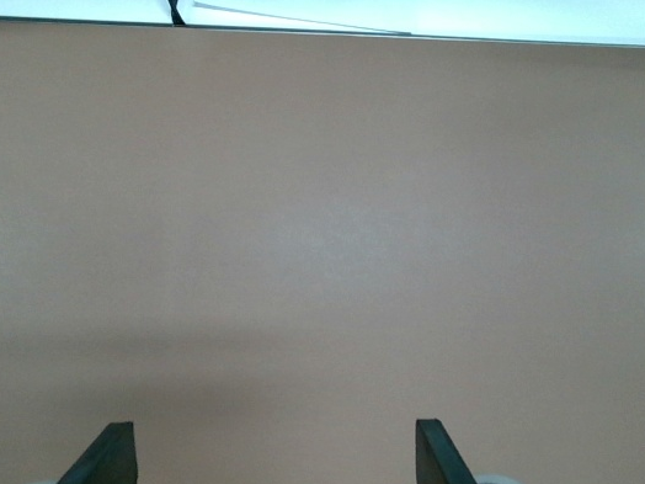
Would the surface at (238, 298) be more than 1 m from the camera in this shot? No.
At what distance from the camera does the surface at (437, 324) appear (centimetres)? Approximately 62.5 cm.
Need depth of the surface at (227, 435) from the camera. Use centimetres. I'd estimate 58.8 cm.
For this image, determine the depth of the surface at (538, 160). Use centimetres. About 65.5 cm.
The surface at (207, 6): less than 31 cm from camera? No.
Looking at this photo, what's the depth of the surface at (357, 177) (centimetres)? I'd estimate 62.9 cm.
